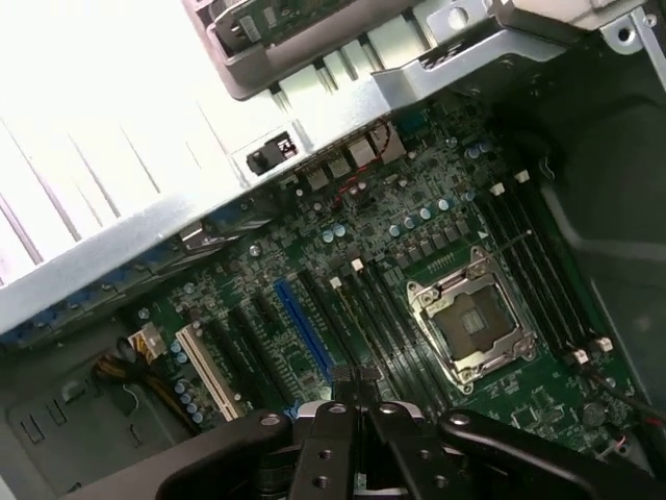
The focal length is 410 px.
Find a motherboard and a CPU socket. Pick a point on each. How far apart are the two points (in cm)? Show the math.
Motherboard: pixel (412, 265), depth ≈ 31.9 cm
CPU socket: pixel (468, 313), depth ≈ 32.0 cm
Offset across the image ≈ 5.8 cm
Depth offset = 32.0 - 31.9 = 0.1 cm
Straight-line distance = √(offset across the image² + depth offset²) = √(5.8² + 0.1²) = 5.8 cm
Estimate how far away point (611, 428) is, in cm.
33.0
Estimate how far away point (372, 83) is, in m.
0.160
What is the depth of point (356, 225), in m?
0.316
